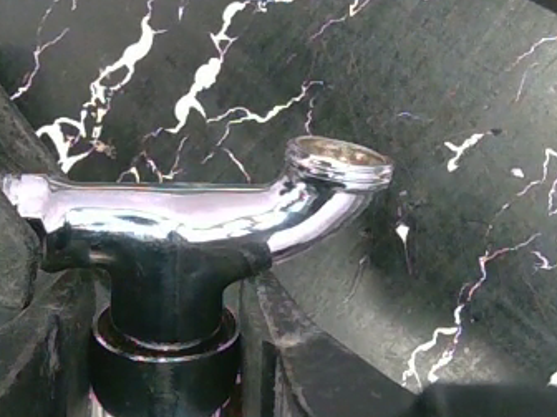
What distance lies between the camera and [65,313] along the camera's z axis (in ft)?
0.371

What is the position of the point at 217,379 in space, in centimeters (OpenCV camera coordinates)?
(-1.2, 3.2, 13.3)

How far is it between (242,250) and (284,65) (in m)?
0.157

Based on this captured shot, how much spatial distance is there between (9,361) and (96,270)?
3.8cm

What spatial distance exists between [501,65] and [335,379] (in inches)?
7.26

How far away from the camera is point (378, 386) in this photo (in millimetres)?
86

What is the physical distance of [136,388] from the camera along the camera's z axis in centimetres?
12.9

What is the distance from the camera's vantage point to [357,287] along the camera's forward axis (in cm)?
26.5

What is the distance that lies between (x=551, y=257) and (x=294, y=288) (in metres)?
0.089

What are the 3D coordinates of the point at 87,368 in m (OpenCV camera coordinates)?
(-0.036, 0.030, 0.132)

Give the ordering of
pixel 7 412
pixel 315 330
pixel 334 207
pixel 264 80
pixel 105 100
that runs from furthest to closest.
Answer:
pixel 105 100, pixel 264 80, pixel 334 207, pixel 315 330, pixel 7 412

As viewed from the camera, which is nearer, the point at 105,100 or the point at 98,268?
the point at 98,268

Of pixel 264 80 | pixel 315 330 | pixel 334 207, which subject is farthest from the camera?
pixel 264 80

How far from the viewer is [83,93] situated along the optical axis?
0.991 feet

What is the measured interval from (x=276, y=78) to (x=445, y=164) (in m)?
0.070

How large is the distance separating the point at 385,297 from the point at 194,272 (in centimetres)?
14.8

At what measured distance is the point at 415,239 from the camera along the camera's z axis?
258 mm

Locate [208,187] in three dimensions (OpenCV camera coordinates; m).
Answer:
(-0.013, -0.004, 0.130)

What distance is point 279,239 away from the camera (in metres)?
0.129

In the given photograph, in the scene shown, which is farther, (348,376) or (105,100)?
(105,100)

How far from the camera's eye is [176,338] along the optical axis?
12.9 centimetres

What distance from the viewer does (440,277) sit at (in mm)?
255

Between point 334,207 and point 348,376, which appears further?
point 334,207
